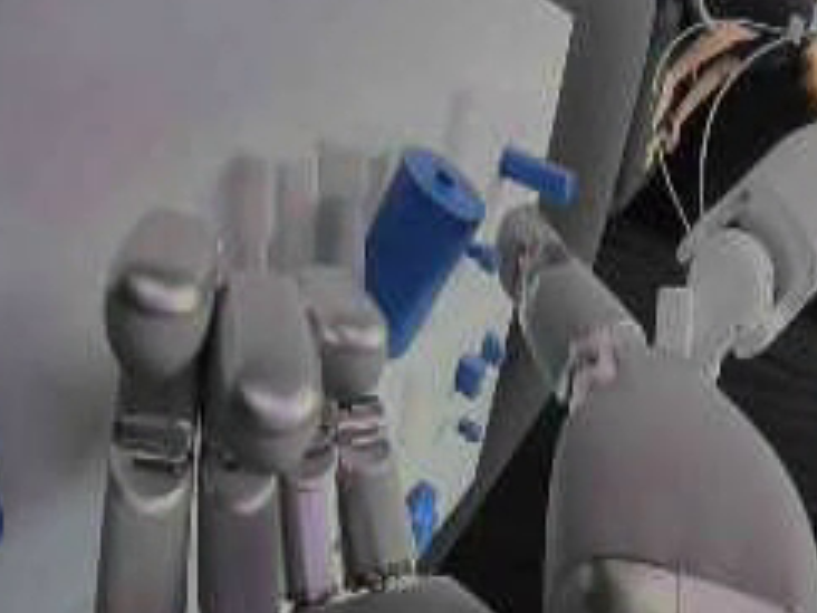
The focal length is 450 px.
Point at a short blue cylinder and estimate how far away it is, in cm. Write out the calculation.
Position in the image: (423, 242)
Endpoints: (368, 232), (449, 272)
Span in the image = √((449 − 368)² + (272 − 232)²) = 90 px
Physical span ≈ 3.1 cm
Depth = focal length × physical span / span in the image = 450 × 3.1 / 90 = 15.5 cm
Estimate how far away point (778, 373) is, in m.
1.572
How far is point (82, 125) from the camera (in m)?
0.082
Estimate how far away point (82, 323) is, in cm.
9.5
